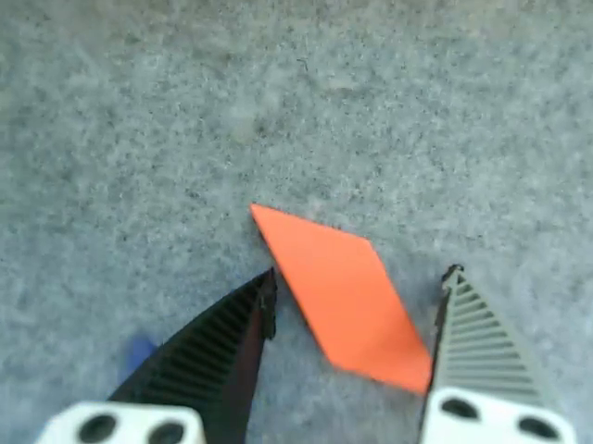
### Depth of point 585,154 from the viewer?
Close to 5in.

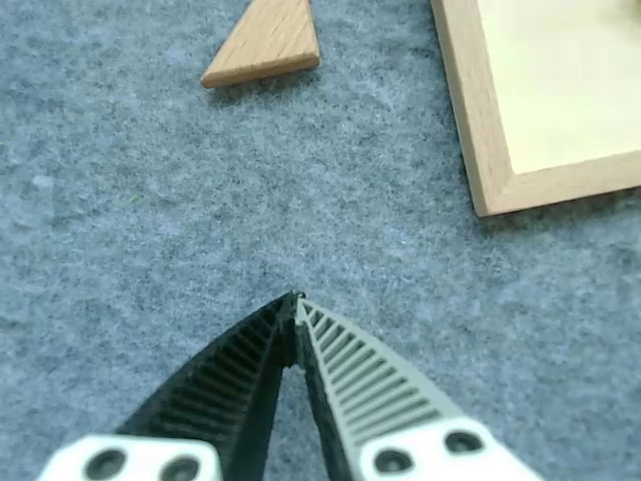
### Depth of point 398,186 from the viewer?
Close to 5in.

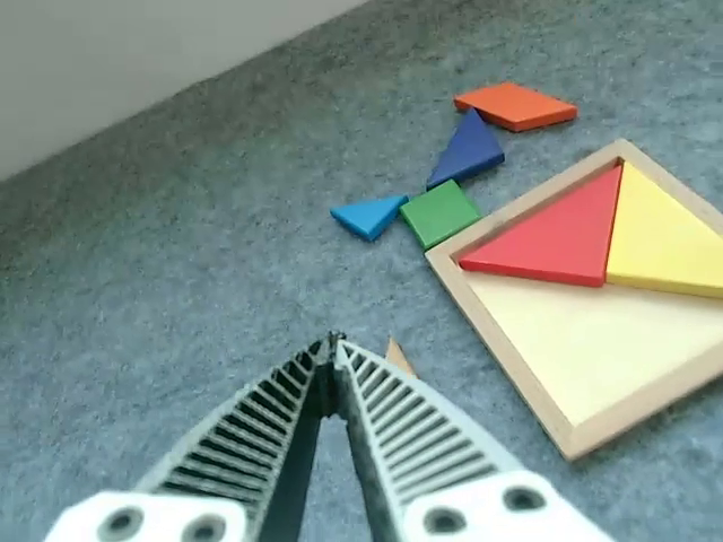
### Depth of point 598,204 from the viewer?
Close to 10in.

